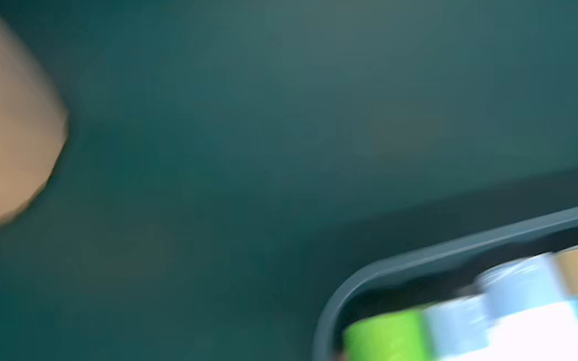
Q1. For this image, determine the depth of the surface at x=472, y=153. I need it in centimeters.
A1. About 30cm from the camera.

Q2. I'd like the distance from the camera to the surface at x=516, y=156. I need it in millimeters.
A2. 296mm or so.

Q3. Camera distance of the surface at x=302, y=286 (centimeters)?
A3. Depth: 29cm.

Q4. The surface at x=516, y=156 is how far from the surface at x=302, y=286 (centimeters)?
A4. Straight line: 21cm.

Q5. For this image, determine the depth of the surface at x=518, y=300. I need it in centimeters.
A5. 19cm or so.

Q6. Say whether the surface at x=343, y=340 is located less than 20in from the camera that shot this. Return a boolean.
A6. True

